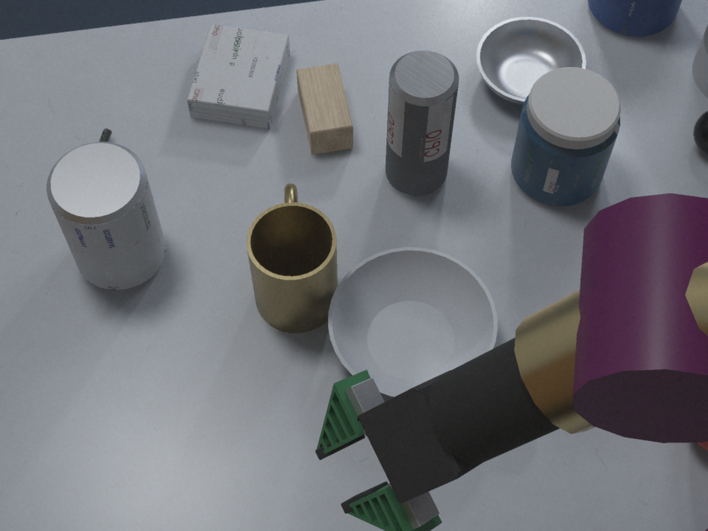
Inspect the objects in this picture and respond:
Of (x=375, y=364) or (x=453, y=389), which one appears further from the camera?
(x=375, y=364)

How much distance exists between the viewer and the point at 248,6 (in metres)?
1.564

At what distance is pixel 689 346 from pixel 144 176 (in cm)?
46.7

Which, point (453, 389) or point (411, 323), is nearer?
point (453, 389)

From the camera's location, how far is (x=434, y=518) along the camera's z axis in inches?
26.85

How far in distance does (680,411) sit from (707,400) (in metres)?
0.019

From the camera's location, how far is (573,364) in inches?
22.26

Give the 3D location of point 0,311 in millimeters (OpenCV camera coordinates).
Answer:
(-284, 37, 916)

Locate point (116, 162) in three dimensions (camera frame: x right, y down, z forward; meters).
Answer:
(-0.178, -0.077, 0.853)

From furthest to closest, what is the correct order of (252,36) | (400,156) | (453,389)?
(252,36)
(400,156)
(453,389)

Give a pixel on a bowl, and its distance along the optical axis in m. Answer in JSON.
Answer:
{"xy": [410, 317], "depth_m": 0.909}

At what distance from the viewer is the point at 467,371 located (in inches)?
24.46

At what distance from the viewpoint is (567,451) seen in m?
0.858

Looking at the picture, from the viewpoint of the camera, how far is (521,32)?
1.037m

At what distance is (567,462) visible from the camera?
854mm

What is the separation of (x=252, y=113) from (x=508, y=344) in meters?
0.448

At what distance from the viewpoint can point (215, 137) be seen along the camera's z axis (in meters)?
0.999

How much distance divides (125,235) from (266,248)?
11.1cm
